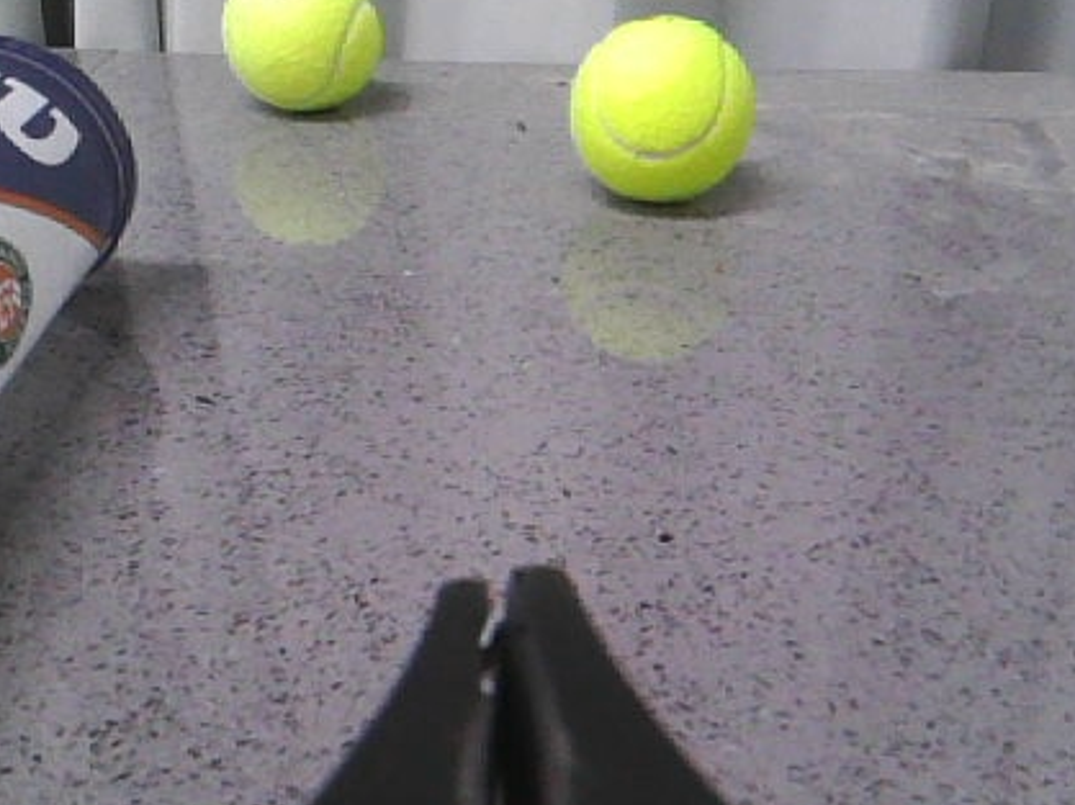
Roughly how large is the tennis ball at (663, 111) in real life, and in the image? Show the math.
Real span ≈ 6.5 cm
Opposite edges: (663, 16), (663, 201)
Span in the image = 201 − 16 = 185 px
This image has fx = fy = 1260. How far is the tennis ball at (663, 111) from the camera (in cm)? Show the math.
Distance from the camera = focal length × real span ÷ span in the image = 1260 × 6.5 ÷ 185 = 44.3 cm
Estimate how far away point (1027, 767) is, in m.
0.22
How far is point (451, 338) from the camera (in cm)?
36.5
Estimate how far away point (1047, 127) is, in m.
0.59
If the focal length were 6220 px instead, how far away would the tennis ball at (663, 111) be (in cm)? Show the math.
Distance from the camera = focal length × real span ÷ span in the image = 6220 × 6.5 ÷ 185 = 218.5 cm
